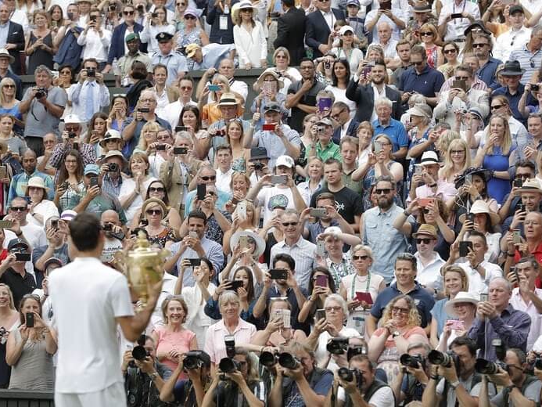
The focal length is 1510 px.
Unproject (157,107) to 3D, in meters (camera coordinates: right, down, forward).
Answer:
(-1.44, -1.22, 19.26)

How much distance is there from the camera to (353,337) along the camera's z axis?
473 inches

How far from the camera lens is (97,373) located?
321 inches

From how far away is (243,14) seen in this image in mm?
20061

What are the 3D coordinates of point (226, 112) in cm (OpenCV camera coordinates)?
(-53, -107, 1783)

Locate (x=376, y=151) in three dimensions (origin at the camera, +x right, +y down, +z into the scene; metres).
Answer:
(1.12, -0.55, 16.07)

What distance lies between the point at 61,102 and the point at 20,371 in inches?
276

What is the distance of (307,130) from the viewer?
1744 cm

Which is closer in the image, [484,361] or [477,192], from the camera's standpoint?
[484,361]

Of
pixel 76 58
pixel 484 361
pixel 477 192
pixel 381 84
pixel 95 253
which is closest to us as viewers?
pixel 95 253

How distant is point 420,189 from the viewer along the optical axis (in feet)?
51.5

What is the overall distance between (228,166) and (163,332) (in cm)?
370

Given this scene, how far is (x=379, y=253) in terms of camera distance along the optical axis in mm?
14849

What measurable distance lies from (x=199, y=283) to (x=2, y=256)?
2763 mm

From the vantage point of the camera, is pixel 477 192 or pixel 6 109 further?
pixel 6 109

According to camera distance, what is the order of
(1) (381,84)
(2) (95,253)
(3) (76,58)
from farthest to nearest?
1. (3) (76,58)
2. (1) (381,84)
3. (2) (95,253)

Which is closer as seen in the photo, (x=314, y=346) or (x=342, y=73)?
(x=314, y=346)

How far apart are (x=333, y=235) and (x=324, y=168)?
1.64 metres

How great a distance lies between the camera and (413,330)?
1256 cm

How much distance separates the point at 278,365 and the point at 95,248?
3.92 m

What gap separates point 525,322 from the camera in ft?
41.5

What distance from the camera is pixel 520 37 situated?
19.0 m

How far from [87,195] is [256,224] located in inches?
77.3
